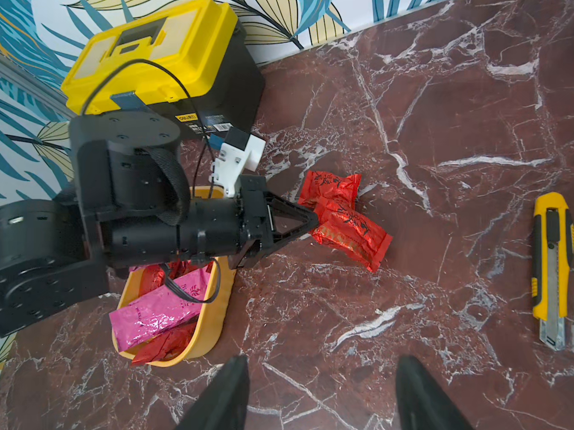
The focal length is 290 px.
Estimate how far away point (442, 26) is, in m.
0.511
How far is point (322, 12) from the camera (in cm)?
59.2
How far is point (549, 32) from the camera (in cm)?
43.2
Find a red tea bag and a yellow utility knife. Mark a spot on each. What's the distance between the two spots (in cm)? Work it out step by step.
Red tea bag: pixel (323, 184), depth: about 43.0 cm
Yellow utility knife: pixel (553, 229), depth: about 31.5 cm
Offset across the image: about 25.7 cm
Depth offset = 43.0 - 31.5 = 11.5 cm
Straight-line distance = sqrt(offset across the image^2 + depth offset^2) = sqrt(25.7^2 + 11.5^2) = 28.2 cm
